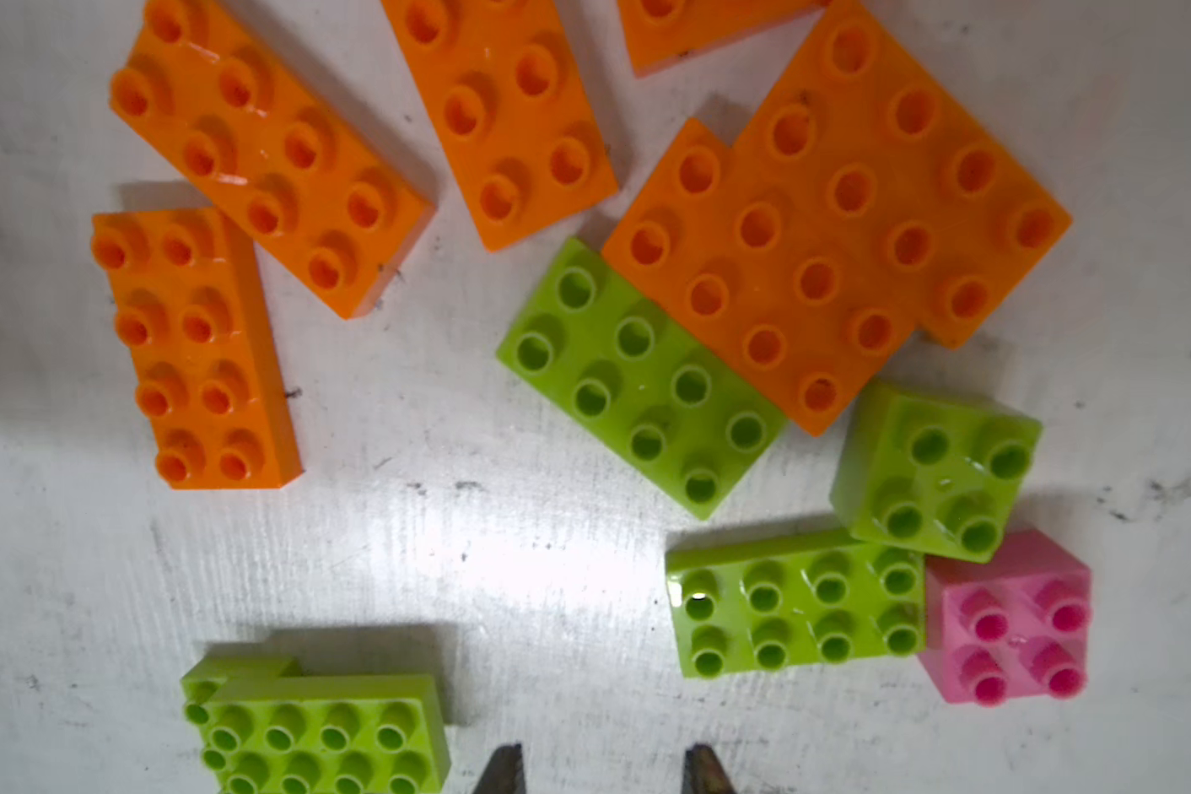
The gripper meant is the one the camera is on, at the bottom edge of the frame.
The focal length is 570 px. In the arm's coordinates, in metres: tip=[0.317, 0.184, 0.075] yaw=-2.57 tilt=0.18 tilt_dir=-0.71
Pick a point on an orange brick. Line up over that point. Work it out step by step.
Orange brick: pixel (205, 90)
Where the gripper would land: (611, 581)
Gap right in the image: about -0.088 m
Gap up in the image: about 0.114 m
Image right, in the arm's axes = (cos(yaw), sin(yaw)) = (cos(-2.57), sin(-2.57)) = (-0.841, -0.541)
Image up, in the arm's axes = (-sin(yaw), cos(yaw)) = (0.541, -0.841)
Move = gap right * image right + gap up * image up = -0.088 * (-0.841, -0.541) + 0.114 * (0.541, -0.841) = (0.136, -0.048) m
Target = tip + move = (0.317, 0.184) + (0.136, -0.048) = (0.453, 0.136) m
Length of the move = sqrt(0.136^2 + (-0.048)^2) = 0.144 m
Lined up before moving (within 0.02 m)? 0.144 >= 0.02, so no
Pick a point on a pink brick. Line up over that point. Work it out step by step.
Pink brick: pixel (1009, 611)
Where the gripper would land: (611, 581)
Gap right in the image: about 0.094 m
Gap up in the image: about 0.007 m (measured parallel to the ground, though from here the point appears below the landing spot)
Image right, in the arm's axes = (cos(yaw), sin(yaw)) = (cos(-2.57), sin(-2.57)) = (-0.841, -0.541)
Image up, in the arm's axes = (-sin(yaw), cos(yaw)) = (0.541, -0.841)
Move = gap right * image right + gap up * image up = 0.094 * (-0.841, -0.541) + 0.007 * (0.541, -0.841) = (-0.075, -0.057) m
Target = tip + move = (0.317, 0.184) + (-0.075, -0.057) = (0.242, 0.127) m
Length of the move = sqrt((-0.075)^2 + (-0.057)^2) = 0.094 m
Lined up before moving (within 0.02 m)? 0.094 >= 0.02, so no
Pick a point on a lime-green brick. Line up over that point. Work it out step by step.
Lime-green brick: pixel (818, 596)
Where the gripper would land: (611, 581)
Gap right in the image: about 0.052 m
Gap up in the image: about 0.007 m (measured parallel to the ground, though from here the point appears below the landing spot)
Image right, in the arm's axes = (cos(yaw), sin(yaw)) = (cos(-2.57), sin(-2.57)) = (-0.841, -0.541)
Image up, in the arm's axes = (-sin(yaw), cos(yaw)) = (0.541, -0.841)
Move = gap right * image right + gap up * image up = 0.052 * (-0.841, -0.541) + 0.007 * (0.541, -0.841) = (-0.040, -0.034) m
Target = tip + move = (0.317, 0.184) + (-0.040, -0.034) = (0.277, 0.150) m
Length of the move = sqrt((-0.040)^2 + (-0.034)^2) = 0.052 m
Lined up before moving (within 0.02 m)? 0.052 >= 0.02, so no
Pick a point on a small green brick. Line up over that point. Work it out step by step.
Small green brick: pixel (593, 343)
Where the gripper would land: (611, 581)
Gap right in the image: about -0.005 m
Gap up in the image: about 0.065 m
Image right, in the arm's axes = (cos(yaw), sin(yaw)) = (cos(-2.57), sin(-2.57)) = (-0.841, -0.541)
Image up, in the arm's axes = (-sin(yaw), cos(yaw)) = (0.541, -0.841)
Move = gap right * image right + gap up * image up = -0.005 * (-0.841, -0.541) + 0.065 * (0.541, -0.841) = (0.039, -0.052) m
Target = tip + move = (0.317, 0.184) + (0.039, -0.052) = (0.356, 0.132) m
Length of the move = sqrt(0.039^2 + (-0.052)^2) = 0.065 m
Lined up before moving (within 0.02 m)? 0.065 >= 0.02, so no
